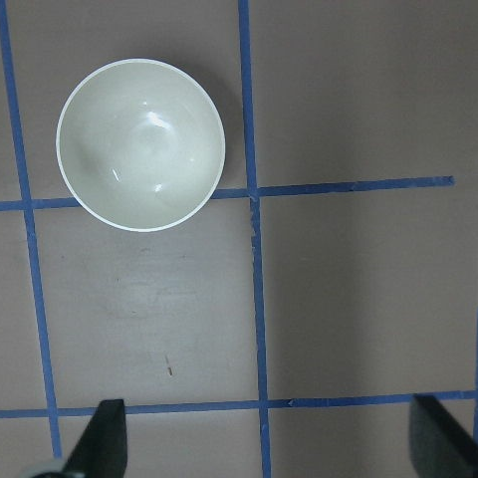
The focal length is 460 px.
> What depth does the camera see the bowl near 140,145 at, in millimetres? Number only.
475
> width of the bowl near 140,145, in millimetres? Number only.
149
